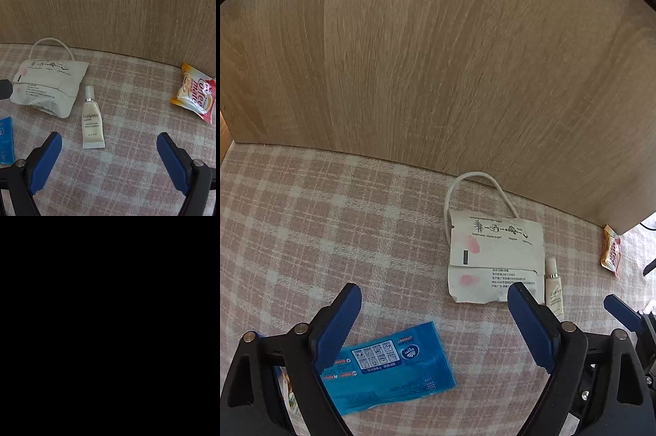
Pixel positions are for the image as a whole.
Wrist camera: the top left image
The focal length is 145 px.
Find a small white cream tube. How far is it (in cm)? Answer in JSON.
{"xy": [93, 119], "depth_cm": 15.1}
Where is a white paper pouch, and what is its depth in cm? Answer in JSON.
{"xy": [52, 88], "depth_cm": 16.9}
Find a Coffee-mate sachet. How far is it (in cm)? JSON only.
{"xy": [196, 95], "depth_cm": 14.6}
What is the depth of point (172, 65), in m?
0.165
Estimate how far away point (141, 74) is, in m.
0.165
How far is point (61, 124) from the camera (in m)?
0.153
